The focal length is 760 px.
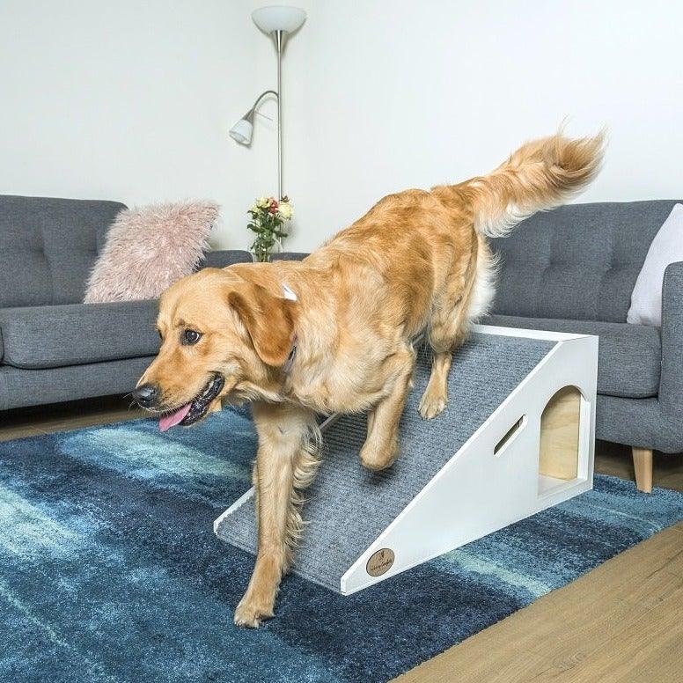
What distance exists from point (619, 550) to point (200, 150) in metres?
3.97

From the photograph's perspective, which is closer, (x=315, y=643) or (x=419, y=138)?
(x=315, y=643)

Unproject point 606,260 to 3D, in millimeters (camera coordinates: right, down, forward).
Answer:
(1118, -339, 3199)

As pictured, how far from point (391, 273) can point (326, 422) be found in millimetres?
622

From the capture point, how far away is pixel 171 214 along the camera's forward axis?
4008 millimetres

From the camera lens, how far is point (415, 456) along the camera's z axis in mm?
2053

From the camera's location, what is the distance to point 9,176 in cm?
421

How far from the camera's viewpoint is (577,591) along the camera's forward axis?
1.77 meters

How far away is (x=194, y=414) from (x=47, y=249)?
271cm

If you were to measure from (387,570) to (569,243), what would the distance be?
200 centimetres

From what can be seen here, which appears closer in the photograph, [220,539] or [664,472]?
[220,539]

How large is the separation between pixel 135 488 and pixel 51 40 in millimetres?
2979

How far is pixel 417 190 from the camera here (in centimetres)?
236

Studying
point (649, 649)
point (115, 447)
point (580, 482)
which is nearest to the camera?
point (649, 649)

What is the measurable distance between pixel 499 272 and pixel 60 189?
261 cm

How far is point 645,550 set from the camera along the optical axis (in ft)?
6.52

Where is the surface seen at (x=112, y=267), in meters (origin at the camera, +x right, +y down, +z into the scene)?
(-1.16, -0.38, 3.85)

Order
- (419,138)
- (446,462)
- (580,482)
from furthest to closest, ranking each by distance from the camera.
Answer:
1. (419,138)
2. (580,482)
3. (446,462)

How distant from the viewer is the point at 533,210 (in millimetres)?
2576

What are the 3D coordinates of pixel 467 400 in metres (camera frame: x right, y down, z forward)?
(0.37, 0.18, 2.24)

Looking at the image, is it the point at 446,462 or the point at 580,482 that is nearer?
the point at 446,462

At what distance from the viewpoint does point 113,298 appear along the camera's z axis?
3.76 metres

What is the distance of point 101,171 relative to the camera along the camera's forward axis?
460 cm
